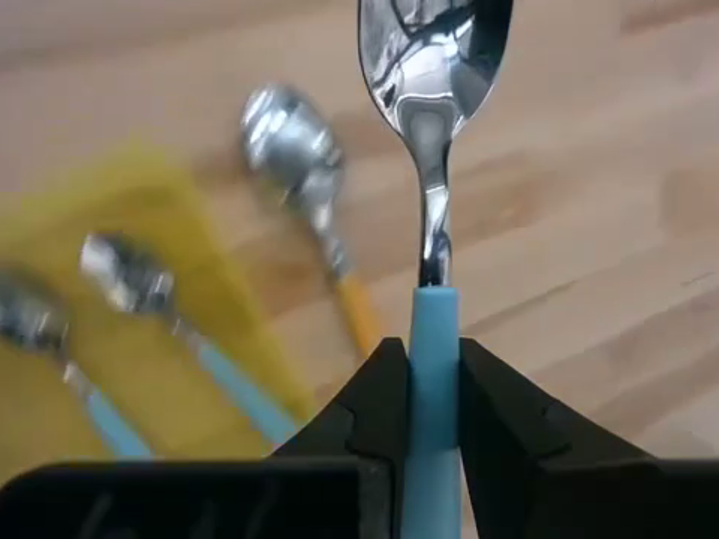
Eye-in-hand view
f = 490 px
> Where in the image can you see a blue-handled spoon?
(429,180)
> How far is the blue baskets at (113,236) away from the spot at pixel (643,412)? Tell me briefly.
I don't see the blue baskets anywhere in the frame.
